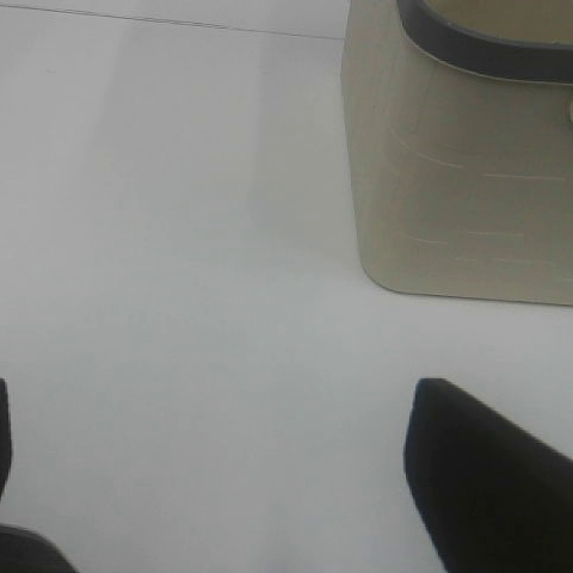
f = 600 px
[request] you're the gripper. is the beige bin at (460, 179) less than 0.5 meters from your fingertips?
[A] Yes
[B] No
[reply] A
